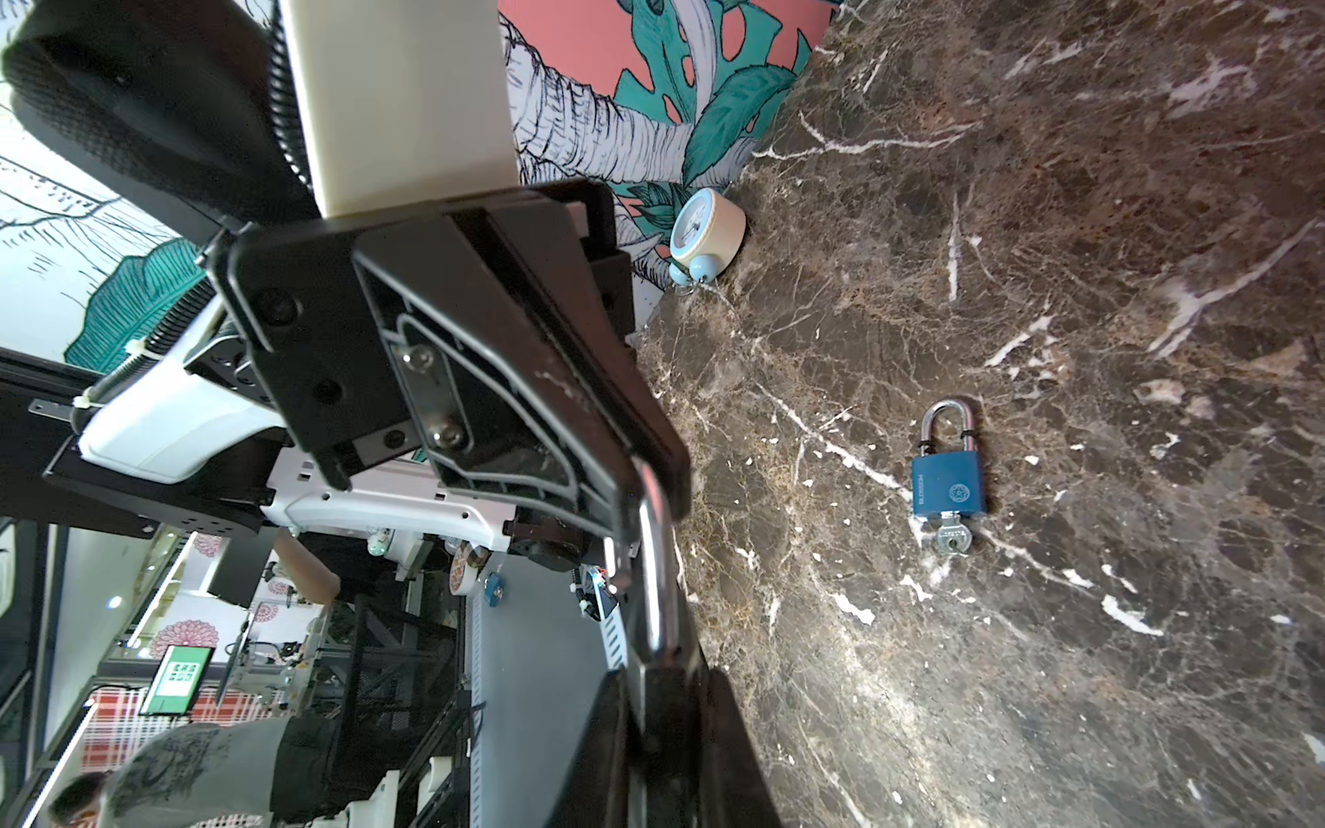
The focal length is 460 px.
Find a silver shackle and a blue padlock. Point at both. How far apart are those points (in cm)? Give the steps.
Silver shackle: at (945, 403), depth ≈ 29.9 cm
Blue padlock: at (945, 481), depth ≈ 27.8 cm
Offset in the image plane ≈ 4.6 cm
Depth offset = 29.9 - 27.8 = 2.1 cm
Total distance = sqrt(offset in the image plane^2 + depth offset^2) = sqrt(4.6^2 + 2.1^2) = 5.1 cm
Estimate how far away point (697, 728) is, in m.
0.07
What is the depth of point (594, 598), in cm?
55.9
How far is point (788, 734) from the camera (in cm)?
32.4
